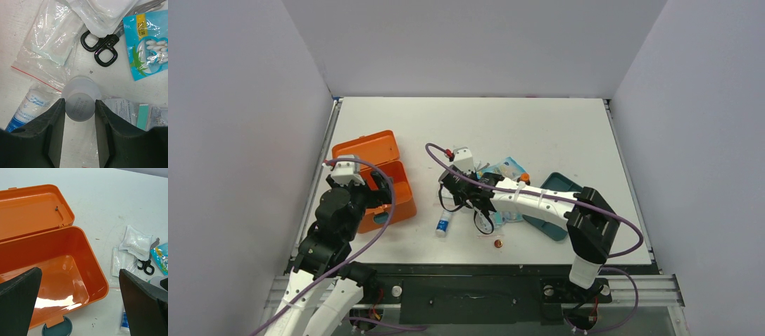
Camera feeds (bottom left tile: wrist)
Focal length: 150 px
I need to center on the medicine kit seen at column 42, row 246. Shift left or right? Left.
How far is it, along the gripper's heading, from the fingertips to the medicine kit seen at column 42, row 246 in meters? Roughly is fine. Approximately 0.14 metres.
